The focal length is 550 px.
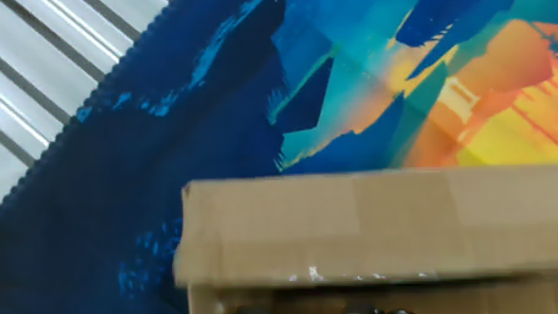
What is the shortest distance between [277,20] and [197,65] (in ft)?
0.227

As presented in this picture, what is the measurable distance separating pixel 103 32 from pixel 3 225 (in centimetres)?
15.8

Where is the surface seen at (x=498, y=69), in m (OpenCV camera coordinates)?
(0.165, -0.066, 0.408)

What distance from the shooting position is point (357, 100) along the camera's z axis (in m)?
0.410

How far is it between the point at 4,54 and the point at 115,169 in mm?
120

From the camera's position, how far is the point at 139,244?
0.402 m

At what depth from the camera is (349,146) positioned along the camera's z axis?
40.6 cm

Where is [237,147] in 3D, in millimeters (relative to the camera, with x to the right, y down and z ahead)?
(-31, -7, 409)

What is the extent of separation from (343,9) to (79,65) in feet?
0.659

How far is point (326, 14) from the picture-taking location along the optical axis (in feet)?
1.372

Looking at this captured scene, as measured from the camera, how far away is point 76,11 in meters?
0.426

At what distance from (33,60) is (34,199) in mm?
103

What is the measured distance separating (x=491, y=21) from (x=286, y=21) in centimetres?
15.5

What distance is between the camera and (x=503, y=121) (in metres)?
0.404

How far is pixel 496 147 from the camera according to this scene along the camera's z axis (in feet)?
1.318

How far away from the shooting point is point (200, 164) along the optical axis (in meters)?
0.408

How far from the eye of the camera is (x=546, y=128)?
0.402 m

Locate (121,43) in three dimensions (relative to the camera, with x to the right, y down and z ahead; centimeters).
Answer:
(-11.7, -8.4, 42.2)
